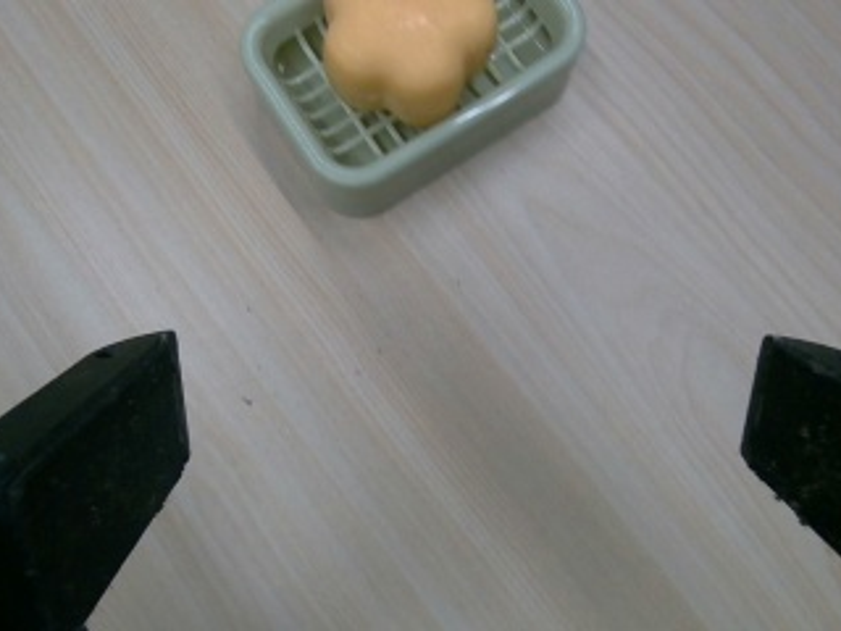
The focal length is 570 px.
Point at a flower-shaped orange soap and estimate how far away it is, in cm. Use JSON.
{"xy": [406, 46], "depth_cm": 19.6}
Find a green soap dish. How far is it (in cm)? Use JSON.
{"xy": [377, 159], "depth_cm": 22.8}
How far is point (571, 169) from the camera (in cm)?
24.5
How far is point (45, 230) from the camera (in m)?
0.239
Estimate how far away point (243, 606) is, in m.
0.217
